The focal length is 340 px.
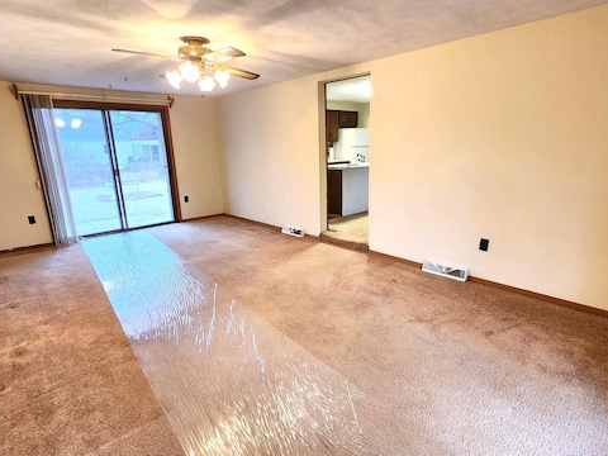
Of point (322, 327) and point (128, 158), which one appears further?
point (128, 158)

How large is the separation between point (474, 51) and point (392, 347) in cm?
253

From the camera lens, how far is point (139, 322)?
8.83ft

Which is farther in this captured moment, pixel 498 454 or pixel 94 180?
pixel 94 180

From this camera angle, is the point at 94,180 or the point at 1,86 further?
the point at 94,180

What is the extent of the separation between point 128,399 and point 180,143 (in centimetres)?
492

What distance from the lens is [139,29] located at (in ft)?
8.21

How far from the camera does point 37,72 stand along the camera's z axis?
3875 mm

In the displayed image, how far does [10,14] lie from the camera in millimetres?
2189

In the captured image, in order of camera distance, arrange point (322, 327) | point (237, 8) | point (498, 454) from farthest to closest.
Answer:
point (322, 327)
point (237, 8)
point (498, 454)

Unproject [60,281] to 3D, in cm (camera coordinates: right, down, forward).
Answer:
(-254, 56, 358)

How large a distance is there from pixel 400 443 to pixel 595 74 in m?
2.72

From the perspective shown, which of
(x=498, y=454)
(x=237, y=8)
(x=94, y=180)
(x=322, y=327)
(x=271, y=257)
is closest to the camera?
(x=498, y=454)

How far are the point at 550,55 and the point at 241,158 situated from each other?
4.53 metres

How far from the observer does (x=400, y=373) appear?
2.00 m

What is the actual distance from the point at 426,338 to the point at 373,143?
226 centimetres

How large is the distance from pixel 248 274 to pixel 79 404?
193cm

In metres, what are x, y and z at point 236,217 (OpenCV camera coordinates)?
(-1.28, -0.20, 6.46)

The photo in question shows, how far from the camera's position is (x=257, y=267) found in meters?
3.79

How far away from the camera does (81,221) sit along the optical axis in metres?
5.57

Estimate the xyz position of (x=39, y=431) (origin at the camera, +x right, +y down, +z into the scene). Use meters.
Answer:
(-1.29, 0.99, 1.68)

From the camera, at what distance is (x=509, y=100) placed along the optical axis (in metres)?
2.71

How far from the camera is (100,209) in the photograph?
18.6 feet
